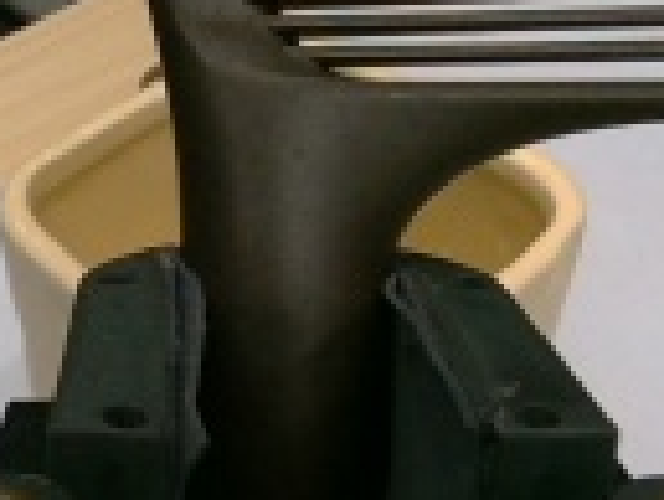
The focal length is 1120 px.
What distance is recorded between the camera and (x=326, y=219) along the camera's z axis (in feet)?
0.330

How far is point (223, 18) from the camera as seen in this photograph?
0.108 m

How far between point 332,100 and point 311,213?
10 millimetres

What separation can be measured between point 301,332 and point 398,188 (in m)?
0.016

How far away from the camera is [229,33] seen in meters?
0.106

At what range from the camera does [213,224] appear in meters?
0.102

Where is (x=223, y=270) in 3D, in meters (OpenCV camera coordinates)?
(-0.010, 0.002, 0.101)

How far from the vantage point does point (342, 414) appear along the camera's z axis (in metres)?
0.100

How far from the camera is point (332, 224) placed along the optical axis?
101 mm

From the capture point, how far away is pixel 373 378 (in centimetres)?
10.2

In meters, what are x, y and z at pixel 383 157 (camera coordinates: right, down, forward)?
(0.004, -0.008, 0.102)

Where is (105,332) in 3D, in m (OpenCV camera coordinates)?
(-0.019, 0.007, 0.090)

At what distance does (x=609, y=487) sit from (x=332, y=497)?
28 mm

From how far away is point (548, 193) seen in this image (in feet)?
0.653

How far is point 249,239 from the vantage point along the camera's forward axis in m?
0.100
